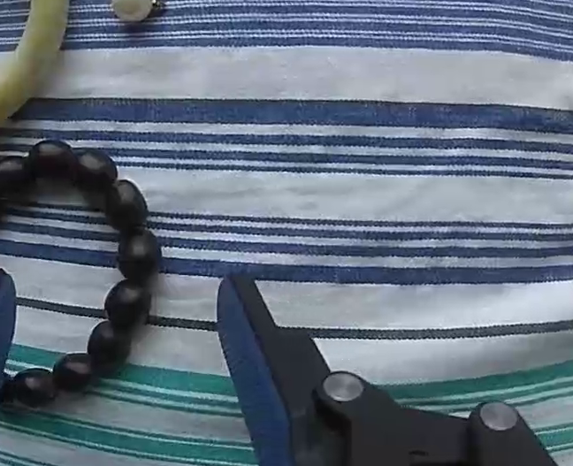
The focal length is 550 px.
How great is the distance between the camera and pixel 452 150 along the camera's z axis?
13.6 centimetres

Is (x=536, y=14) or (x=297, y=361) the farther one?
(x=536, y=14)

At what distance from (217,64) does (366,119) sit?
41mm

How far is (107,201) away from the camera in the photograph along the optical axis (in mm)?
130

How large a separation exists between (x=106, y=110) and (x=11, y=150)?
0.030m

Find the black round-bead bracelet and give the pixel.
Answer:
(52, 268)

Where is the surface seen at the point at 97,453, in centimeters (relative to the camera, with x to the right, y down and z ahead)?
(-4.7, 6.2, 13.6)

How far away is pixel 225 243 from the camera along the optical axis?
13.5 centimetres

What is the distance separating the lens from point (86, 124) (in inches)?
5.28

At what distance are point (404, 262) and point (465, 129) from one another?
0.120 ft

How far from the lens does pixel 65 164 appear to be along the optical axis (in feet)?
0.424

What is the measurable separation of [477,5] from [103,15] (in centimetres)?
10.4

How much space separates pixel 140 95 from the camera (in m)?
0.134

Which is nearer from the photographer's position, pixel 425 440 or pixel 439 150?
pixel 425 440

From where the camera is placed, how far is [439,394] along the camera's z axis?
137 mm

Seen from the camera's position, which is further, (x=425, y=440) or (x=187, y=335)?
(x=187, y=335)

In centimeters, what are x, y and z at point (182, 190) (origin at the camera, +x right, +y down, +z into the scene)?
(-2.6, -1.1, 13.5)

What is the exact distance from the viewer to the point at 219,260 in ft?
0.444
